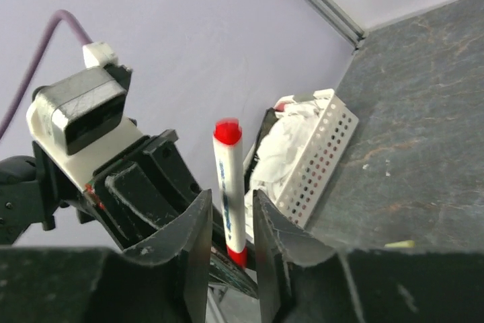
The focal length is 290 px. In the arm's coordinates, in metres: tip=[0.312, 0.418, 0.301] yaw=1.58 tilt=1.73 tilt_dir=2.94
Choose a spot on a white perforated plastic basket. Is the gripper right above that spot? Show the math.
White perforated plastic basket: at (329, 145)
Where the gripper would land: (232, 195)
Error right in the image ≈ -0.036 m (measured in the arm's xy plane; from this camera angle, the point appears right of the landing spot)
Error up in the image ≈ 0.324 m
Image right, in the arm's axes = (cos(yaw), sin(yaw)) = (cos(1.58), sin(1.58)) = (-0.009, 1.000)
Image up, in the arm's axes = (-sin(yaw), cos(yaw)) = (-1.000, -0.009)
Move = error right × image right + error up × image up = -0.036 × (-0.009, 1.000) + 0.324 × (-1.000, -0.009) = (-0.324, -0.039) m
Goal = tip + move = (0.312, 0.418) + (-0.324, -0.039) = (-0.012, 0.379) m
Distance to move = √((-0.324)² + (-0.039)²) = 0.326 m
Lined up (within 0.02 m)? 0.326 ≥ 0.02, so no
